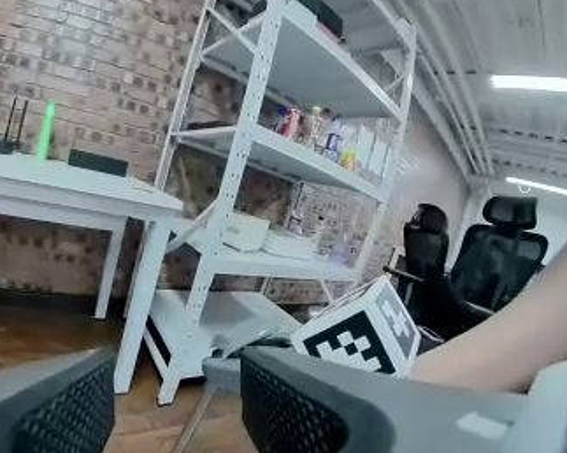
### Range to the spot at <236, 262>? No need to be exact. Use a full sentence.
The distance between the lens and the spot at <236, 262> is 0.8 m.

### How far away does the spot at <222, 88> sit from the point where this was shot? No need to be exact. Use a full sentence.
Looking through the camera, the spot at <222, 88> is about 1.3 m away.

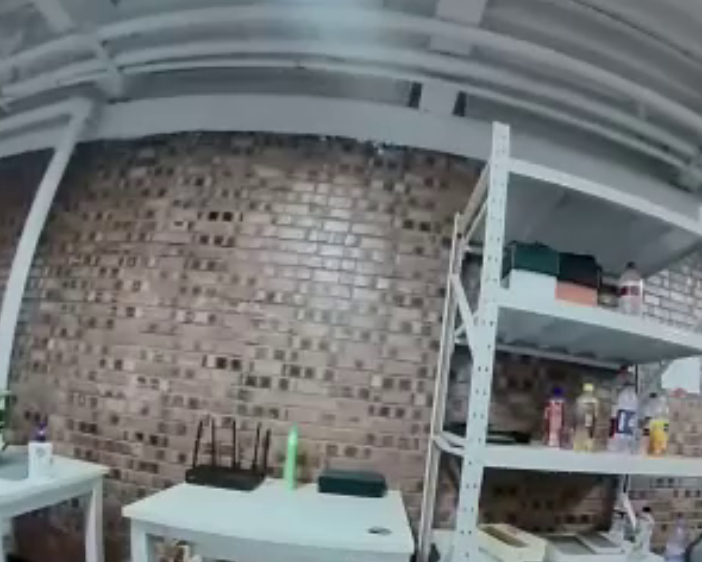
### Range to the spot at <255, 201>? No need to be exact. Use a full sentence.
The distance between the lens and the spot at <255, 201> is 1.8 m.

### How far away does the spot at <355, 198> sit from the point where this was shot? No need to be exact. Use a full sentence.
Looking through the camera, the spot at <355, 198> is about 1.7 m away.

